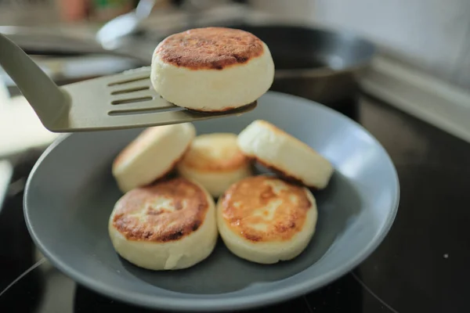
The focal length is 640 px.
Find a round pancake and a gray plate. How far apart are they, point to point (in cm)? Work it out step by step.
Round pancake: at (211, 68), depth ≈ 34.4 cm
Gray plate: at (222, 276), depth ≈ 37.4 cm
Offset in the image plane ≈ 11.8 cm
Depth offset = 37.4 - 34.4 = 3.0 cm
Distance = √(offset in the image plane² + depth offset²) = √(11.8² + 3.0²) = 12.2 cm
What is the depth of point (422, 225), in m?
0.423
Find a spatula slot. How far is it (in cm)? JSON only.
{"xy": [142, 111], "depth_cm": 35.7}
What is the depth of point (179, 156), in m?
0.427
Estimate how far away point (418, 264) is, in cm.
39.3
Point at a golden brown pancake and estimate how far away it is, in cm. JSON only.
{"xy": [210, 48], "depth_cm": 36.0}
